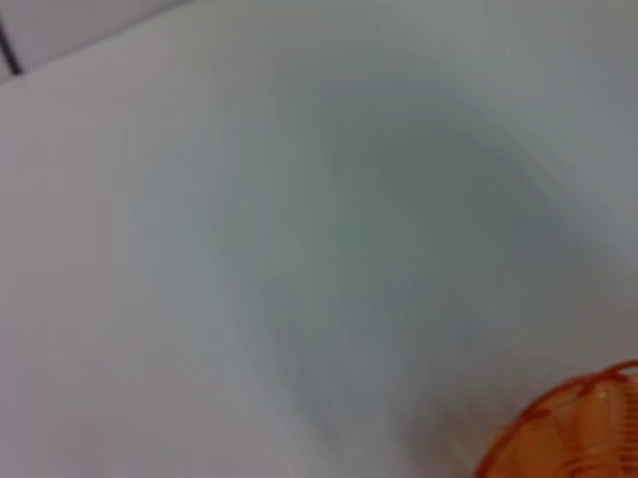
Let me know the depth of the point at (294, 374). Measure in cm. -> 26 cm or so.
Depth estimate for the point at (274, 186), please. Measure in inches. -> That's 12 in.
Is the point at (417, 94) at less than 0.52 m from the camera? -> yes
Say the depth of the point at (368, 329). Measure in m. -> Looks like 0.27 m.
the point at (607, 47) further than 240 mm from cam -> yes
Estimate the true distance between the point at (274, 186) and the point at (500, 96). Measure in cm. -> ~14 cm
